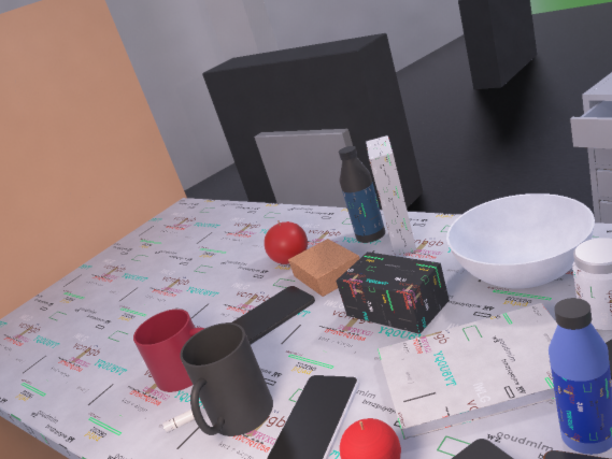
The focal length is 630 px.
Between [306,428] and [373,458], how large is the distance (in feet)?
0.443

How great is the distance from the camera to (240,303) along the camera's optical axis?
1.055m

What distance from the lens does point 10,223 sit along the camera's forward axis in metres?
1.284

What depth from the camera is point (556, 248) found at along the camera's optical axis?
91.1 centimetres

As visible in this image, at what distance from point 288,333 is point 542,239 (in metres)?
0.403

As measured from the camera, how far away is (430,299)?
0.855 meters

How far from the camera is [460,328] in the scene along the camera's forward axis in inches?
31.73

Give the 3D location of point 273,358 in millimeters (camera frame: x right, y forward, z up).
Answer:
(-46, 892, -185)

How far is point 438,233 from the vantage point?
1070 millimetres

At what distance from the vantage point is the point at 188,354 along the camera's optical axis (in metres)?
0.780

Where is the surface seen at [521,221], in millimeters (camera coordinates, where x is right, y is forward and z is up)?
(327, 956, 11)

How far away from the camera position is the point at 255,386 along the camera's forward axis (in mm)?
764

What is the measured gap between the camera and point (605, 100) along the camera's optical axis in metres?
1.706

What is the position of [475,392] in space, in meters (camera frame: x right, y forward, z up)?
(0.190, 0.700, -0.183)

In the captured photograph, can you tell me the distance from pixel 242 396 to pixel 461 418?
25.6 cm
